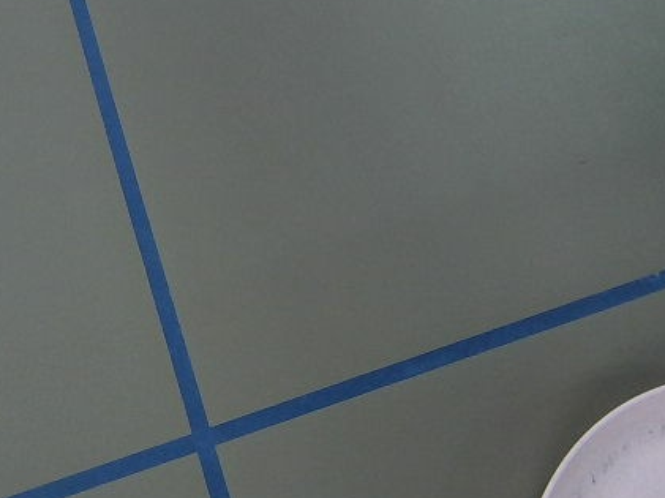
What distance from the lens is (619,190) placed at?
1.435 ft

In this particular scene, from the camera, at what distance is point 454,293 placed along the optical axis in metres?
0.420

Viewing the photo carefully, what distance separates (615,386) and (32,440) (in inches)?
12.59

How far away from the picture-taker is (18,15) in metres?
0.468

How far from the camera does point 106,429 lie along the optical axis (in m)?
0.398

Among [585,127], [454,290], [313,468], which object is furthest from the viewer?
[585,127]

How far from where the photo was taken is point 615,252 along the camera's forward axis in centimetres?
42.7

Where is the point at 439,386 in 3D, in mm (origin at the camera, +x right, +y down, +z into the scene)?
(59, 75, 406)

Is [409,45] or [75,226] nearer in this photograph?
[75,226]

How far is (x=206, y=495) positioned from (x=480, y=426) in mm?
152

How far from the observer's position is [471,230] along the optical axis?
1.412ft

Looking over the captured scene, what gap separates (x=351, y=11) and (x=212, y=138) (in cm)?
12.2

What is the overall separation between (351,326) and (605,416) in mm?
144

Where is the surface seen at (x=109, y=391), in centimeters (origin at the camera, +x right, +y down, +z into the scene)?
(-12.4, 7.9, 40.4)

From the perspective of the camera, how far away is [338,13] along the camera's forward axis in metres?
0.469

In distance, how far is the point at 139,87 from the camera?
45.4cm

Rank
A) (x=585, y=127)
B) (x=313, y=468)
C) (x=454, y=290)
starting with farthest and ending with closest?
1. (x=585, y=127)
2. (x=454, y=290)
3. (x=313, y=468)

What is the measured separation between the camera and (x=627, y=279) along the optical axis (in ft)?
1.389

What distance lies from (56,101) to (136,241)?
0.352 feet

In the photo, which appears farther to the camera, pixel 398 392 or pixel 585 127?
pixel 585 127

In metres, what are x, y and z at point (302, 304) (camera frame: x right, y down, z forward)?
(-0.017, 0.031, 0.418)

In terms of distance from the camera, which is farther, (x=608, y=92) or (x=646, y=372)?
(x=608, y=92)

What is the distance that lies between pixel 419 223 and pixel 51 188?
0.726 feet
